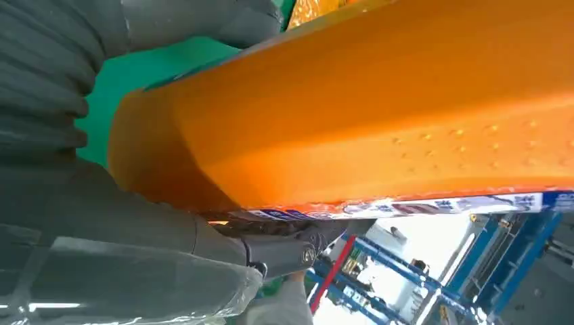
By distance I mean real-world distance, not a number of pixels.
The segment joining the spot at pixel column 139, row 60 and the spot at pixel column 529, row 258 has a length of 2.689 m.
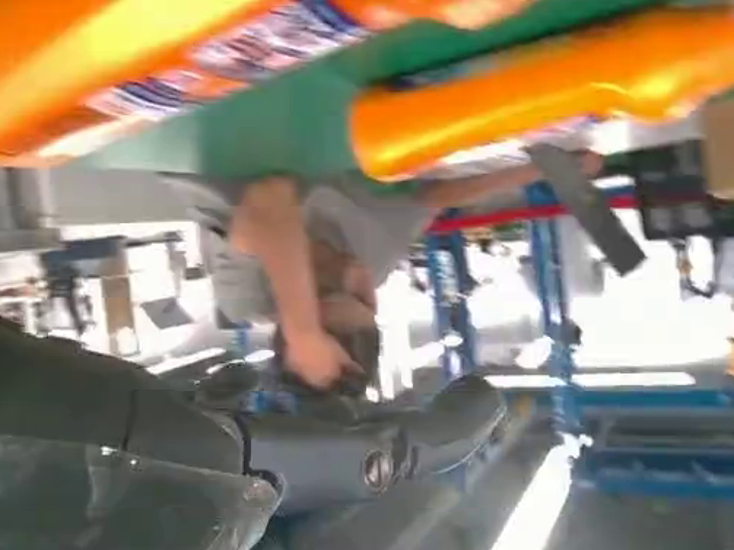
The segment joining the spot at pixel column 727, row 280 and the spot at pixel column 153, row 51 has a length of 3.487 m.
